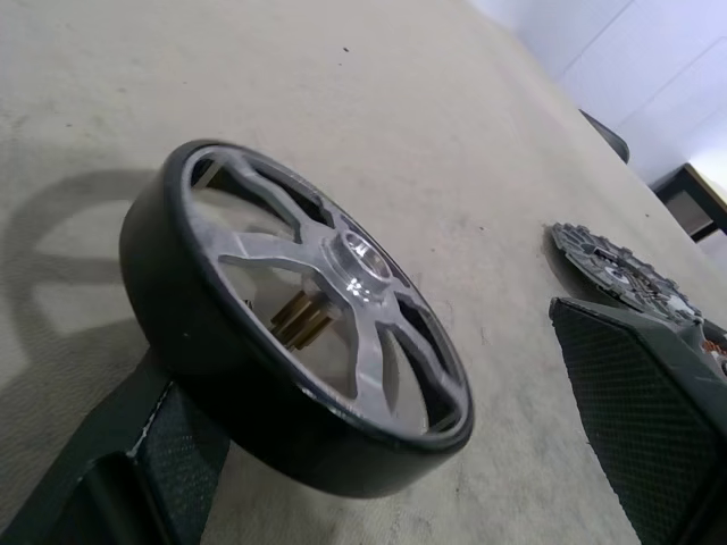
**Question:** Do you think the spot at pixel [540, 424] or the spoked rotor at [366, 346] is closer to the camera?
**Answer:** spoked rotor at [366, 346]

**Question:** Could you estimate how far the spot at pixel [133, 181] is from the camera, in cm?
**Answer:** 12.2

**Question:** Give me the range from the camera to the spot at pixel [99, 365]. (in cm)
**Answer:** 9.0

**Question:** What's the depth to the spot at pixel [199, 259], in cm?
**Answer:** 6.3

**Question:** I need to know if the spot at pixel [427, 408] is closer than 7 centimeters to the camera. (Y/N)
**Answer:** N.

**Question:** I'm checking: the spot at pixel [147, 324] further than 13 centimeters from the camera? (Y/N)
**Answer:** N.

